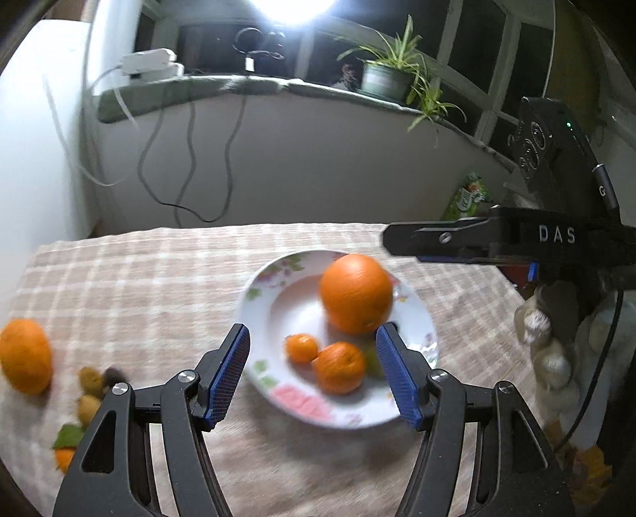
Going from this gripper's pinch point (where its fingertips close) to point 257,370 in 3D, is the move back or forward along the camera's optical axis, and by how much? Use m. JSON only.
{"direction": "forward", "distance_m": 0.022}

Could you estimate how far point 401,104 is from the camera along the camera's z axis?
1.745ft

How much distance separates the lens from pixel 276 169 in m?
0.556

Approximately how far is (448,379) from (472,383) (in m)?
0.194

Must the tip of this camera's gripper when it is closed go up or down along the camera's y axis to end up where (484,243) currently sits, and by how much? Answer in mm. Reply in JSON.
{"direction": "up", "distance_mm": 43}

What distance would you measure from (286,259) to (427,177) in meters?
0.692

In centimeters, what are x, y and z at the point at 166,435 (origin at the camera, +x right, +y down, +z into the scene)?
(-4.0, 4.6, 4.5)

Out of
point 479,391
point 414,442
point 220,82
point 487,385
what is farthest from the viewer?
point 220,82

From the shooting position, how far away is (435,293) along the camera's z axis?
0.963ft

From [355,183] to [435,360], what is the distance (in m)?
0.567

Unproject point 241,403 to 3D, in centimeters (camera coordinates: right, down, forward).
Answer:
(-5.5, 10.6, 15.8)

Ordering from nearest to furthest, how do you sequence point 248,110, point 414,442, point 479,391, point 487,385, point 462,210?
point 479,391 < point 414,442 < point 487,385 < point 248,110 < point 462,210

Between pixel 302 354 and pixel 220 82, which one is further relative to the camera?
pixel 220 82

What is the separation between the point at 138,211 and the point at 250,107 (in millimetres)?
359

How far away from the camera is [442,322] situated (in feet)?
0.846

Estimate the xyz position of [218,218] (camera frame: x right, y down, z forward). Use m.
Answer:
(-0.247, -0.121, 0.595)

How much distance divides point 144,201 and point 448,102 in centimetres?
187.3

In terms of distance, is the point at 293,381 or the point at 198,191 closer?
the point at 293,381

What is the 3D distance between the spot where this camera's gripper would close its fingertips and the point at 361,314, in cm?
6.3

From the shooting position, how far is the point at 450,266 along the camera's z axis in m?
0.349

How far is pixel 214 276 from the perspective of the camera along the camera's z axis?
244 millimetres

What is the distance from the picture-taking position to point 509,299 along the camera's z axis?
317 mm

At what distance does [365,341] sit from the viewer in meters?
0.212

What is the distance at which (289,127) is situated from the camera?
1.603ft

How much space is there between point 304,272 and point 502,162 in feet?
3.495

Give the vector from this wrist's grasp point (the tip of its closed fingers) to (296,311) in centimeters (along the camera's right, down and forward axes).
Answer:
(-1.5, 0.9, 9.5)

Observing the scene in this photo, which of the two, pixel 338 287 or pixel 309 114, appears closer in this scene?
pixel 338 287
